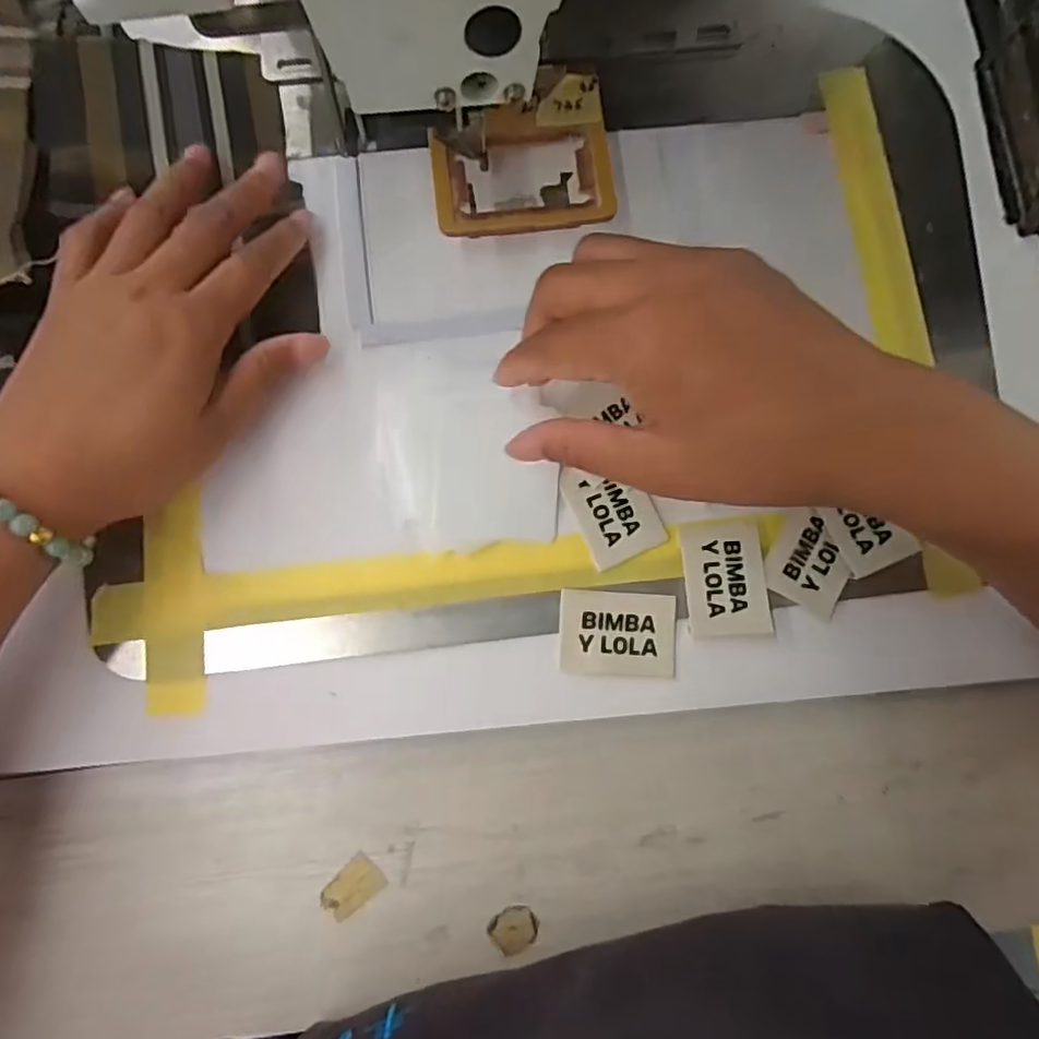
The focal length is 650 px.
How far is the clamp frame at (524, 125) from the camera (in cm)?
29.7
